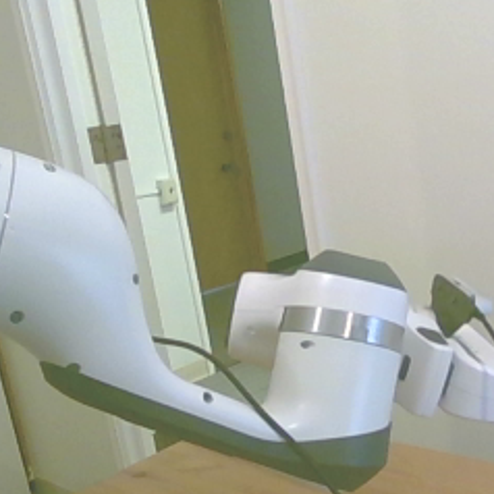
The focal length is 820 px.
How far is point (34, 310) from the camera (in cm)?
47.5
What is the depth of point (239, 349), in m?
0.69
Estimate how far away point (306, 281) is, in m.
0.61
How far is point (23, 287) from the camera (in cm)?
46.5
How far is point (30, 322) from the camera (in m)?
0.48
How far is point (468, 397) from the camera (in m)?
0.67
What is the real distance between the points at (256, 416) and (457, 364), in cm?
18.4
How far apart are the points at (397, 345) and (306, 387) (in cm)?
8.0
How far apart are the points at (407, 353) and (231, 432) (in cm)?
19.3
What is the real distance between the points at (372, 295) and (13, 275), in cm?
24.8
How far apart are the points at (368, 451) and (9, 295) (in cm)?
26.7
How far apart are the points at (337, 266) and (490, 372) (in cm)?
15.9
